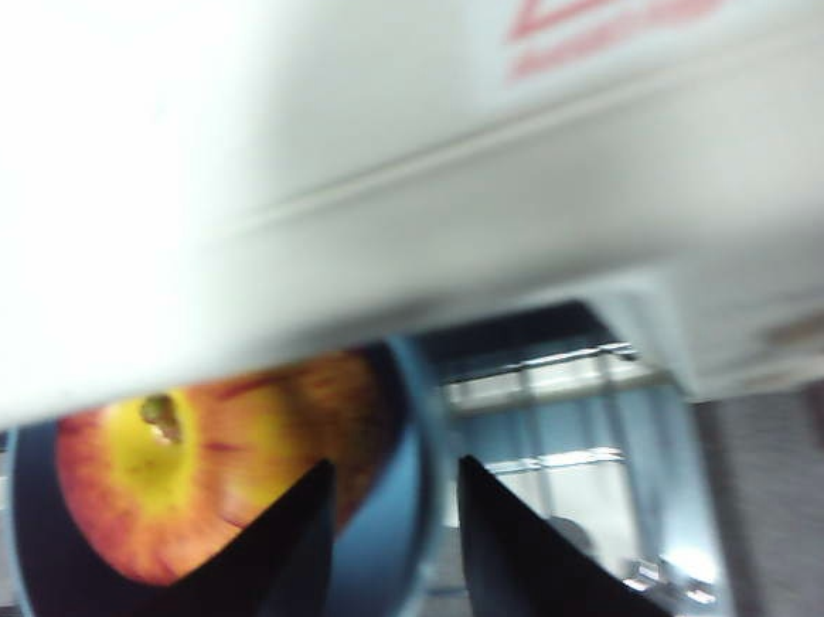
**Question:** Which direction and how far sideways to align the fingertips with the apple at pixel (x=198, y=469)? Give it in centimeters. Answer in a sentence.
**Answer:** The side-to-side move that centers the gripper on the apple at pixel (x=198, y=469) is 4.0cm left.

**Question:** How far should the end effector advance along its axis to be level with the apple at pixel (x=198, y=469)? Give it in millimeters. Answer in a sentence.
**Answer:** Measured along the approach axis, the fingertips are short of the apple at pixel (x=198, y=469) by 6mm.

